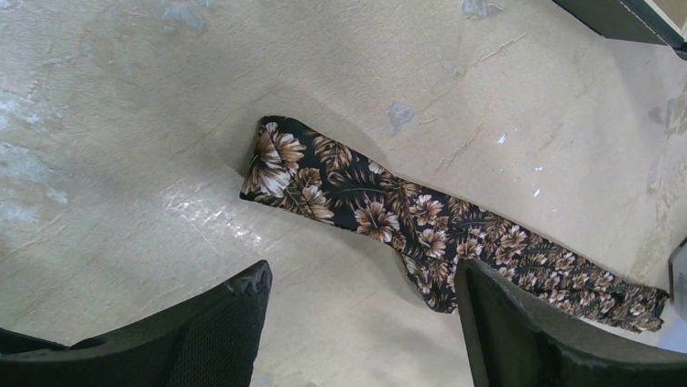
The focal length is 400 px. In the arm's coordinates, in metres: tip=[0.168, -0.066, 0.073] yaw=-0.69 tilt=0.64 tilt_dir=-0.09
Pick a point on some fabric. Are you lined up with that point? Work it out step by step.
Fabric: pixel (311, 178)
Where the gripper would land if it went straight down: (312, 204)
Error right in the image ≈ 0.001 m
Error up in the image ≈ 0.013 m
Image right, in the arm's axes = (cos(yaw), sin(yaw)) = (cos(-0.69), sin(-0.69)) = (0.771, -0.637)
Image up, in the arm's axes = (-sin(yaw), cos(yaw)) = (0.637, 0.771)
Move = error right × image right + error up × image up = 0.001 × (0.771, -0.637) + 0.013 × (0.637, 0.771) = (0.009, 0.009) m
Target = tip + move = (0.168, -0.066) + (0.009, 0.009) = (0.177, -0.057) m
Distance to move = √(0.009² + 0.009²) = 0.013 m
Lined up (within 0.02 m)? 0.013 < 0.02, so yes
